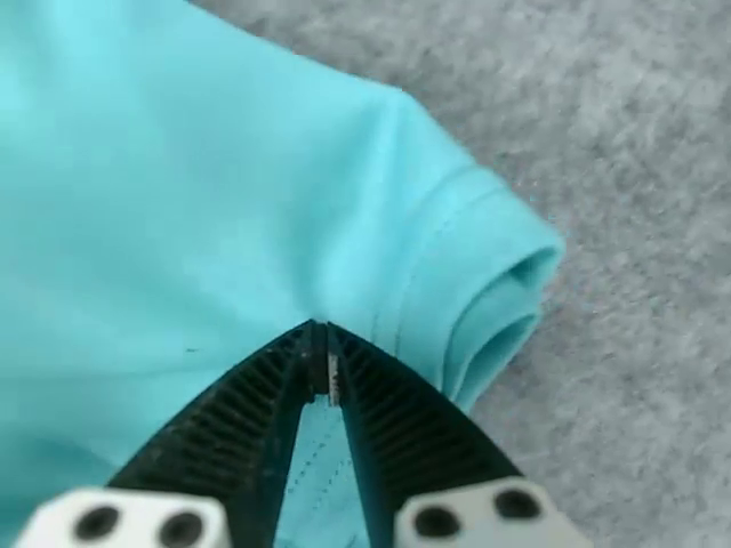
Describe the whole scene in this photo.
A light turquoise piece of fabric with stitched hems lies on a mottled grey surface, covering the left side of the view. A gripper with two black, ribbed fingers on pale mounts reaches in from the bottom, with its fingertips meeting over the fabric.
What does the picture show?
It shows a black-fingered gripper over a turquoise, hemmed piece of fabric on a speckled grey surface.
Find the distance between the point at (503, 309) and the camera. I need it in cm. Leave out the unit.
12.4
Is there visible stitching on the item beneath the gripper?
Yes, lines of stitching are visible on it.
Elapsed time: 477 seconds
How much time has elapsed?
477 seconds have elapsed.
